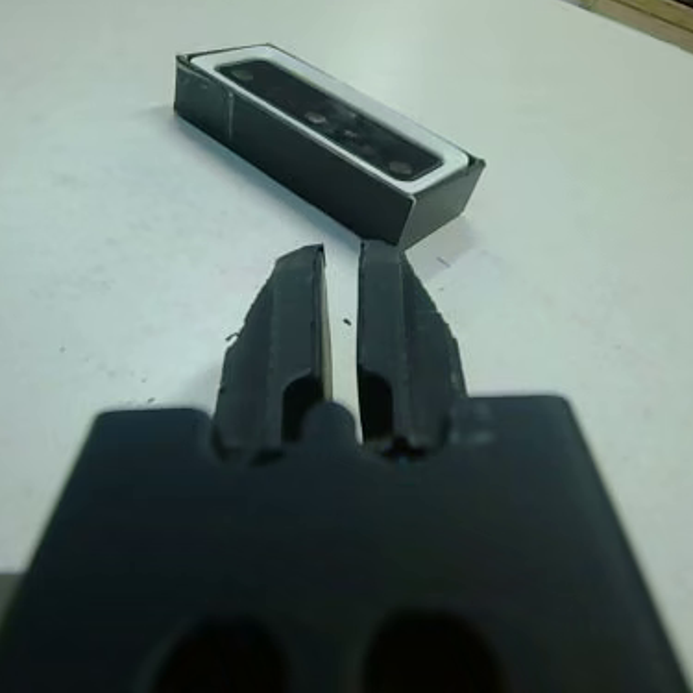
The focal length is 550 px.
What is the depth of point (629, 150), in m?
0.303
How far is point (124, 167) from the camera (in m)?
0.172
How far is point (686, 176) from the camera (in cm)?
29.2
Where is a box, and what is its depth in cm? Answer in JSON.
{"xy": [381, 174], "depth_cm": 16.5}
